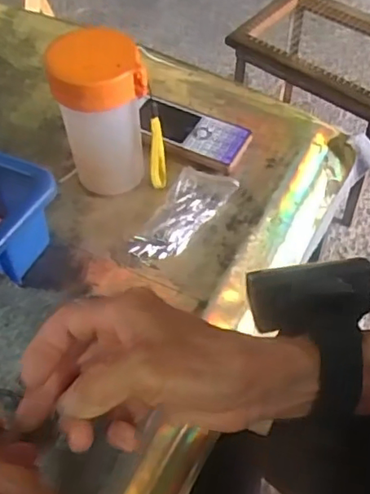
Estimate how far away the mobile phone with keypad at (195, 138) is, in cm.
55.8
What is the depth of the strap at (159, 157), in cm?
49.8
